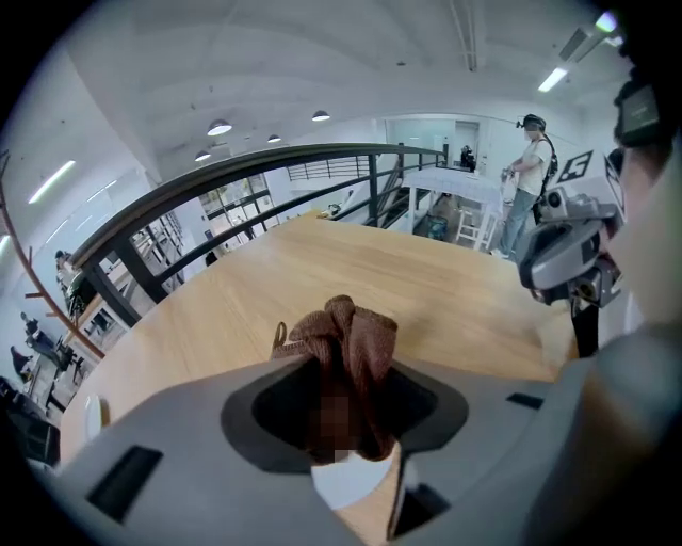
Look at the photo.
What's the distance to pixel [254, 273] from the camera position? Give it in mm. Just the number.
329
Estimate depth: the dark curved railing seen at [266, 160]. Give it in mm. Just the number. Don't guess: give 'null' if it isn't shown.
450
